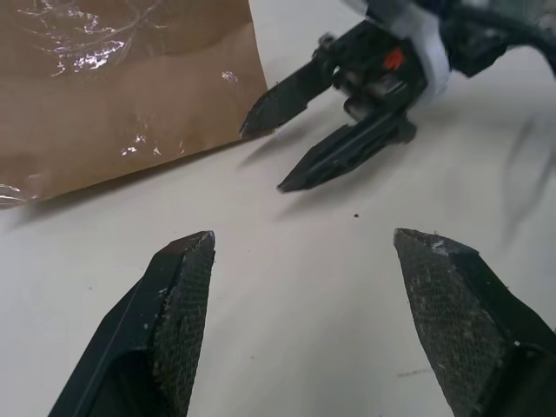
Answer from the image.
How far away does pixel (x=228, y=183) sit from the point where this was shot, in millimeters? A rough figure will do.
249 mm
how far pixel (x=300, y=204) from pixel (x=409, y=105)
Measure in millimeters. A rough figure will do.
91 mm
Next, the distance between pixel (x=127, y=35) and pixel (x=396, y=24). Measure in millimeters. A rough figure will do.
168 mm
Report the point-to-point distance between pixel (x=228, y=183) and pixel (x=500, y=199). Measure in millimeters. A rough figure will do.
185 mm
Pixel (x=19, y=226) is how far from the camera, in millimeters? A rough figure will do.
231 mm
Range to pixel (x=500, y=199), in millimeters? A rough figure will do.
224 mm
I'd like the distance from the camera to pixel (x=409, y=105). Measure in millimeters. A rough figure will do.
190 mm
For pixel (x=396, y=24) and pixel (x=127, y=35), which is farther from the camera?
pixel (x=127, y=35)
